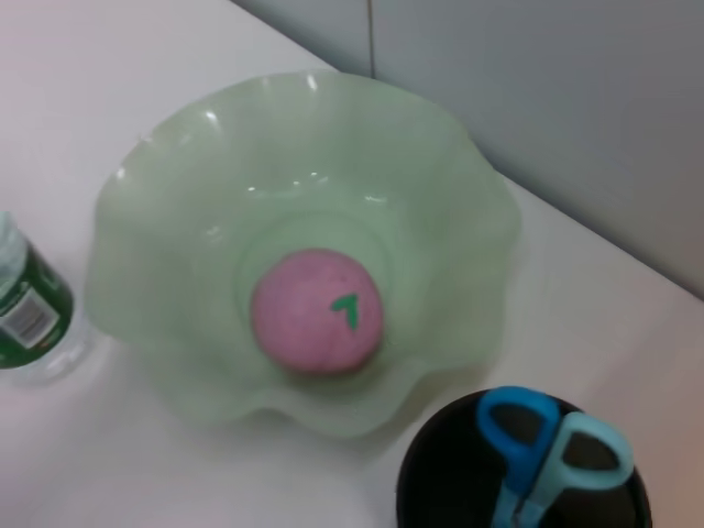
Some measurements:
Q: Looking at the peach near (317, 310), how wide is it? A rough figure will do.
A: roughly 0.06m
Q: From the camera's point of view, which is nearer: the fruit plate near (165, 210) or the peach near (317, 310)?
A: the peach
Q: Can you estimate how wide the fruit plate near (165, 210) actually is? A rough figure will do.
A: roughly 0.21m
